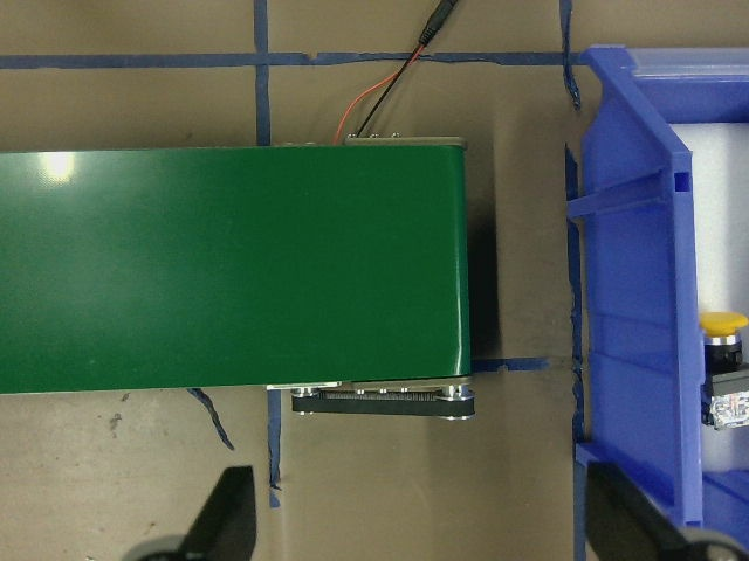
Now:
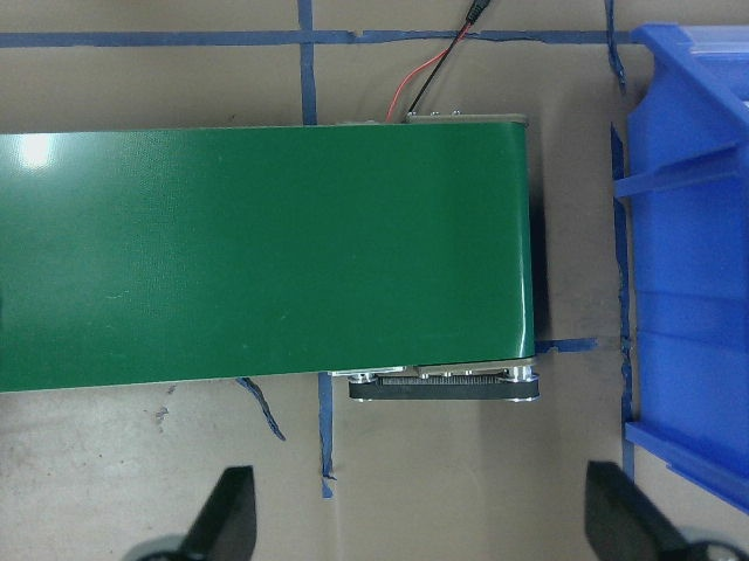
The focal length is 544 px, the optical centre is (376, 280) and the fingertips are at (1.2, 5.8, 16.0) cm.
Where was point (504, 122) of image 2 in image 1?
[443, 145]
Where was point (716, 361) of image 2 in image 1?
[654, 386]
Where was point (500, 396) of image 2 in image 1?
[437, 414]
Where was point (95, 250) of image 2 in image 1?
[66, 264]
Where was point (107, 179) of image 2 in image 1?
[73, 197]
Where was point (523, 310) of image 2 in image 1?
[459, 329]
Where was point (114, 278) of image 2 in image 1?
[82, 291]
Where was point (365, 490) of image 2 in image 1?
[312, 500]
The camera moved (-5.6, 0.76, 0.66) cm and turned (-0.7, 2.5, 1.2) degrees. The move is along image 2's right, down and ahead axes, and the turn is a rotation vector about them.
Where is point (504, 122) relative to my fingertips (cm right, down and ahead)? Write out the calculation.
Match in image 1: (443, 145)
Lens distortion: small
Without the rotation = (443, 145) rotated by (0.7, -2.5, -1.2) degrees = (416, 137)
Shift in x = 416 − 504 = -88 px
Pixels from centre = 416 − 376 = 40 px
Depth = (focal length × move right − pixels from centre × move ahead) / shift = (544 × (-5.6) − 40 × 0.66) / (-88) = (-3046.4 − 26.4) / (-88) = -3072.8 / (-88) = 34.9 cm
Right of the camera = (x − centre x) × depth / focal length = (504 − 376) × 34.9 / 544 = 8.2 cm
Down from the camera = (y − centre y) × depth / focal length = (122 − 280) × 34.9 / 544 = -10.1 cm
Offset = (right, down, depth) − fingertips = (8.2, -10.1, 34.9) − (1.2, 5.8, 16.0) = (7.0, -15.9, 18.9) cm
Is that point where the fingertips would close? no
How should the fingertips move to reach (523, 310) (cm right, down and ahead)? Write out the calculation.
Match in image 1: (459, 329)
Lens distortion: small
Without the rotation = (459, 329) rotated by (0.7, -2.5, -1.2) degrees = (436, 321)
Shift in x = 436 − 523 = -87 px
Pixels from centre = 436 − 376 = 60 px
Depth = (focal length × move right − pixels from centre × move ahead) / shift = (544 × (-5.6) − 60 × 0.66) / (-87) = (-3046.4 − 39.6) / (-87) = -3086 / (-87) = 35.5 cm
Right of the camera = (x − centre x) × depth / focal length = (523 − 376) × 35.5 / 544 = 9.6 cm
Down from the camera = (y − centre y) × depth / focal length = (310 − 280) × 35.5 / 544 = 2.0 cm
Offset = (right, down, depth) − fingertips = (9.6, 2.0, 35.5) − (1.2, 5.8, 16.0) = (8.4, -3.8, 19.5) cm
Is that point where the fingertips would close? no
